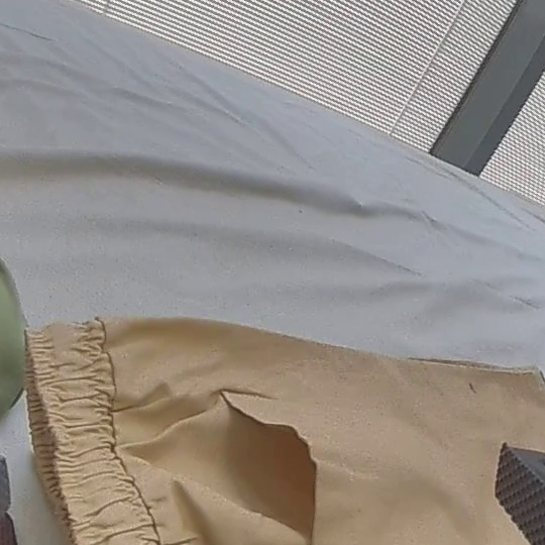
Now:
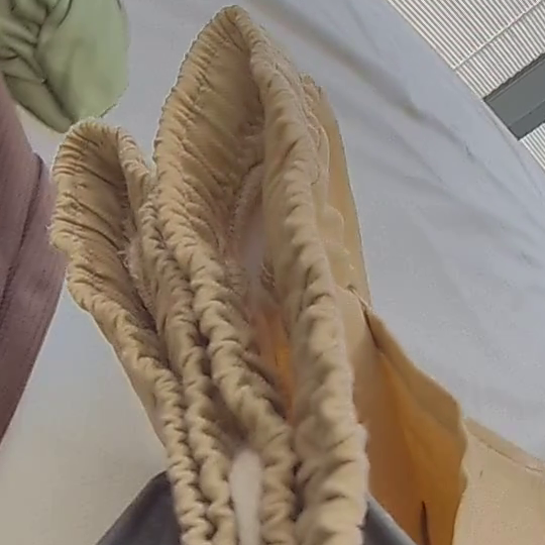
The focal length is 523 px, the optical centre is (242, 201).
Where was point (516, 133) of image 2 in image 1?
[474, 170]
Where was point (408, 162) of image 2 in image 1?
[371, 274]
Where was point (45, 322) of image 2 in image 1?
out of view
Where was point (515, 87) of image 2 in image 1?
[460, 118]
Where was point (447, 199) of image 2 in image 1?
[424, 291]
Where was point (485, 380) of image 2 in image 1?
hidden
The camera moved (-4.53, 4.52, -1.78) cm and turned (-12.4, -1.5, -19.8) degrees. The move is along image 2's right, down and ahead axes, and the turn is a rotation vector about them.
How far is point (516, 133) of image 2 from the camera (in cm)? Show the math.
Match in image 1: (474, 170)
Lens distortion: too large to triangulate
Depth by eye ≈ 136.9 cm
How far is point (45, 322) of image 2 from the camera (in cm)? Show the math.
Match in image 1: out of view, so can't triangulate
Depth by eye ≈ 17.9 cm
